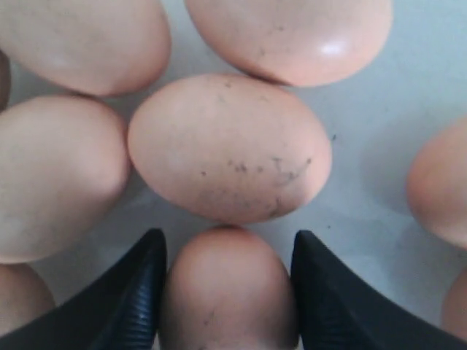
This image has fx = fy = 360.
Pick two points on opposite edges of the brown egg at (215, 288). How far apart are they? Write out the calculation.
Physical size ≈ 3.4 cm
Opposite edges: (164, 288), (292, 288)
Apparent size = 292 - 164 = 128 px
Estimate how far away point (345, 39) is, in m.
0.083
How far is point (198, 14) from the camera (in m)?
0.091
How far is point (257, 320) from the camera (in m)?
0.085
